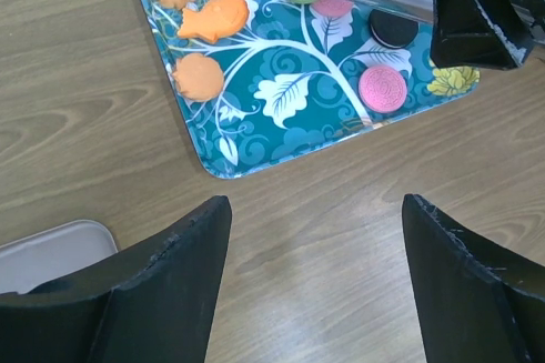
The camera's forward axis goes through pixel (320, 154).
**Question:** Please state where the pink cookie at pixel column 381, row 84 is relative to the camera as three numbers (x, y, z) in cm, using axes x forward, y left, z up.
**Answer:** (38.4, -5.4, 6.1)

